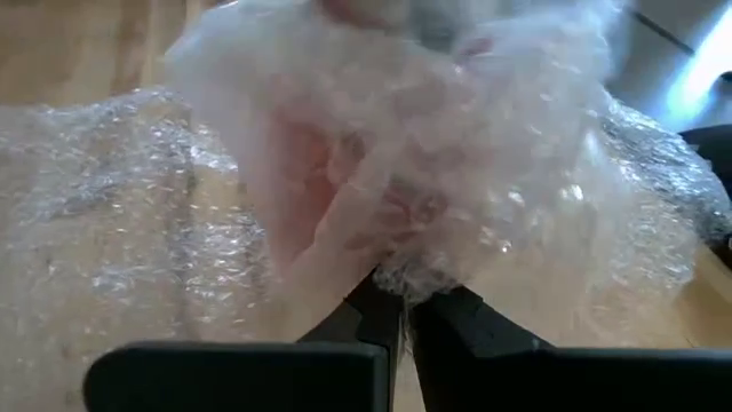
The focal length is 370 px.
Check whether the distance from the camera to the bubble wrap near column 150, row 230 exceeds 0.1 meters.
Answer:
yes
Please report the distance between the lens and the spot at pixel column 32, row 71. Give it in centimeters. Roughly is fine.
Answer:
27 centimeters
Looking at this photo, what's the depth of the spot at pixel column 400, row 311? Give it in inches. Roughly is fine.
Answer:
3 inches
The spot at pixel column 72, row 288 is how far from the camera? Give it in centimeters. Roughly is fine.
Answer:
17 centimeters
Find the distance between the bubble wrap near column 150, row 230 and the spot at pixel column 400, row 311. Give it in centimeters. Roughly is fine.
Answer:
17 centimeters
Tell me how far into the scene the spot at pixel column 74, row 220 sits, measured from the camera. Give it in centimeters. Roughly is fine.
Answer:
19 centimeters
